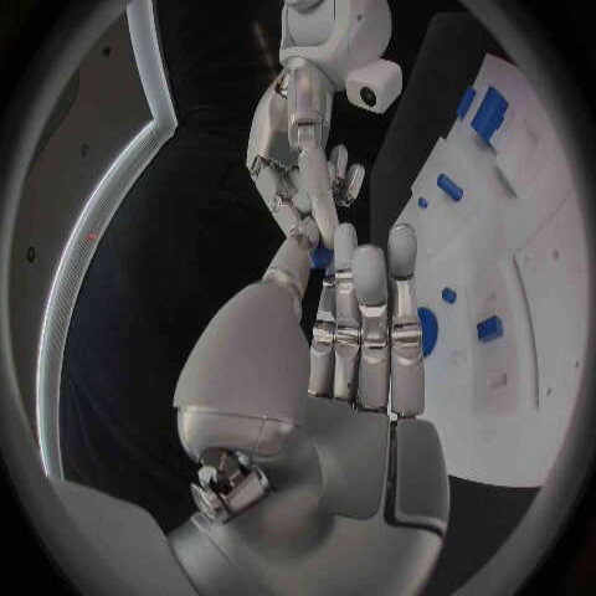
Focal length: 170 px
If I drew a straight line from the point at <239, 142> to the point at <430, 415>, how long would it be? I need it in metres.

Somewhere around 1.635 metres.

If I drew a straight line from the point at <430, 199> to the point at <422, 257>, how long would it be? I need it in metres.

Somewhere around 0.085 metres.

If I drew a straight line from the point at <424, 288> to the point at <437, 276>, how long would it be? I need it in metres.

Somewhere around 0.033 metres.

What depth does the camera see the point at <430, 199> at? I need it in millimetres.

The point at <430, 199> sits about 219 millimetres away.

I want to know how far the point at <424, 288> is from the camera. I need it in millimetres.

Looks like 227 millimetres.

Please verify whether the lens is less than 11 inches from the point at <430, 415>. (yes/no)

yes

